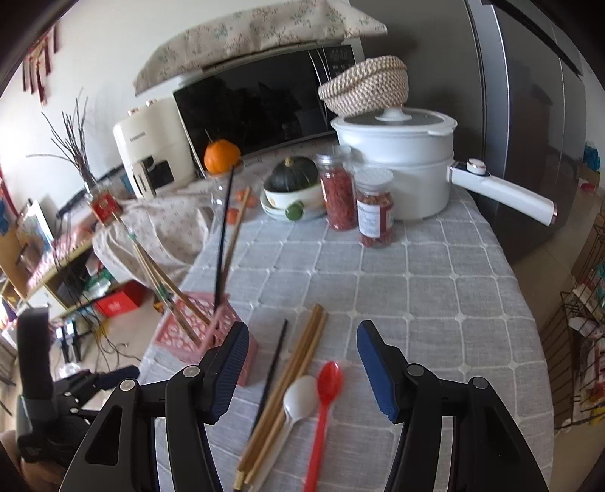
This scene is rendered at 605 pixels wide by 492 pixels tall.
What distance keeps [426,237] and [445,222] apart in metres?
0.063

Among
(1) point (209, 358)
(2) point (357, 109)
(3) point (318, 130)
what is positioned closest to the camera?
(1) point (209, 358)

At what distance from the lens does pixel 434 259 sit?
0.319 m

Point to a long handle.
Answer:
(509, 194)

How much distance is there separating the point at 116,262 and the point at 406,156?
835 millimetres

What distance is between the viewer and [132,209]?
56.5 centimetres

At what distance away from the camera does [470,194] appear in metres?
0.440

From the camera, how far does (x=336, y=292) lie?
322 mm

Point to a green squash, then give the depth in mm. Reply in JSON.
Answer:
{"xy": [291, 189], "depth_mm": 432}

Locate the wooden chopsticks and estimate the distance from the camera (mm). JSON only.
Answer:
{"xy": [293, 375], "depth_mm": 244}

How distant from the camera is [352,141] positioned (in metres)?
0.326

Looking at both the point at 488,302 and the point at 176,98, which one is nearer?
the point at 488,302

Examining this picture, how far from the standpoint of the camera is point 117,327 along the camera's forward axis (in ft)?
2.663

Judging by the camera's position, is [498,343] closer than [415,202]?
Yes

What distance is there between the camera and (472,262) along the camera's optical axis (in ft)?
0.956

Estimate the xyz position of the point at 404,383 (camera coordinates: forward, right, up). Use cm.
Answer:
(7.0, 3.6, -4.2)

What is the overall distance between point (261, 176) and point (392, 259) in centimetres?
38.3

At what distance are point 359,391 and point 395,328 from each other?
3.51 inches

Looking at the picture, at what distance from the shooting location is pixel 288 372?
0.812 feet

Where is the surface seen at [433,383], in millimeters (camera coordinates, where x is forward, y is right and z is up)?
(65, 45, -41)
